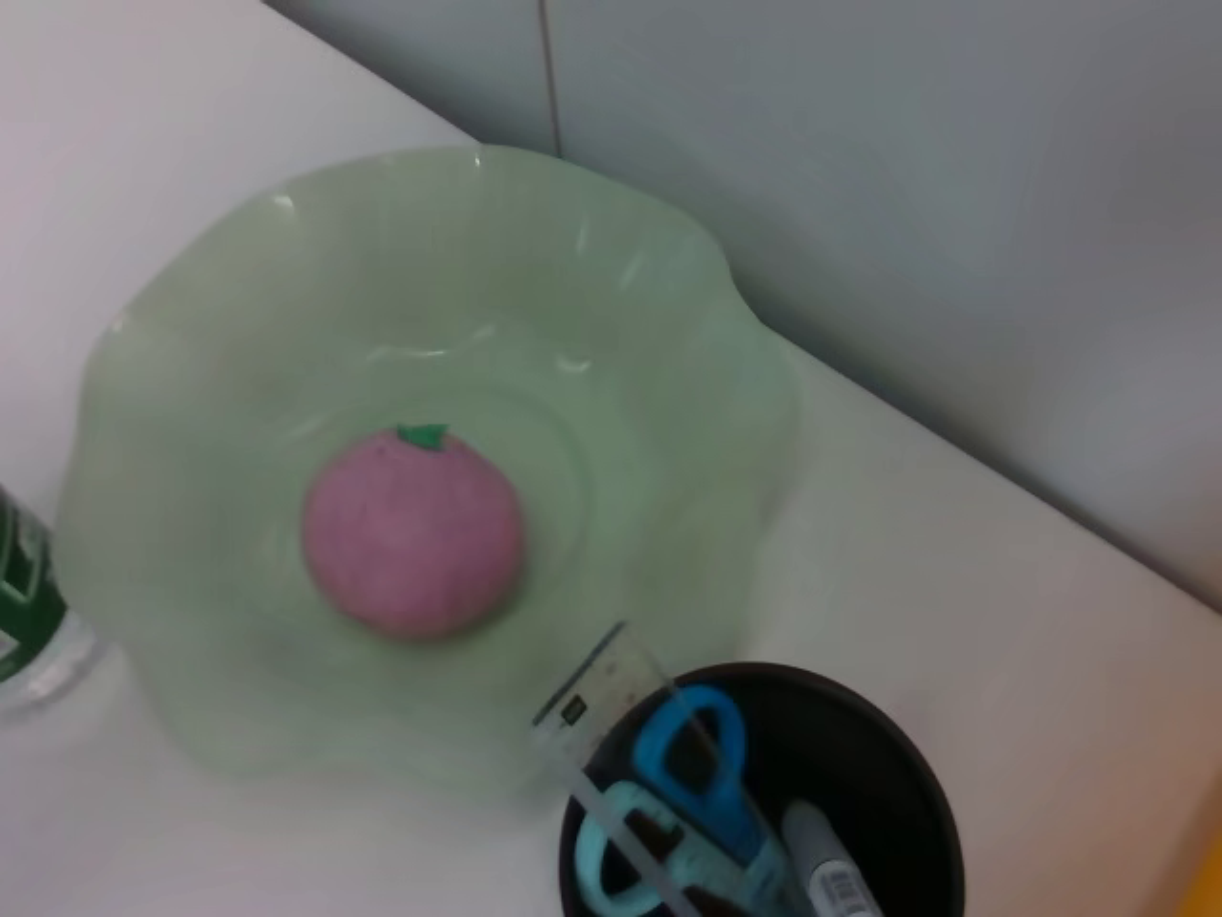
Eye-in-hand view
**Question:** In the real world, how wide is the pale green fruit plate?
Options: 3.6 in | 5.4 in | 8.2 in
**Answer:** 8.2 in

**Question:** Say the depth of the pale green fruit plate.
Options: 60.9 in | 31.3 in | 16.1 in | 118.4 in
**Answer:** 16.1 in

**Question:** For this image, determine the depth of the bottle at pixel (48,648).
Options: 13.6 in | 6.8 in
**Answer:** 13.6 in

